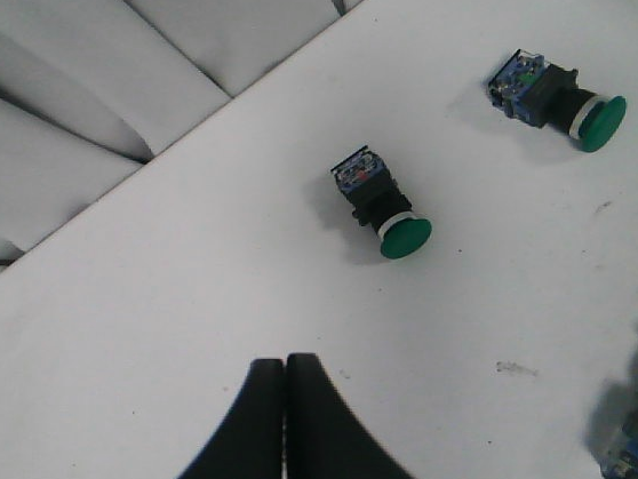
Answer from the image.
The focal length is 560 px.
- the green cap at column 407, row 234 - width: 37 millimeters
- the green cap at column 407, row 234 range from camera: 371 millimeters
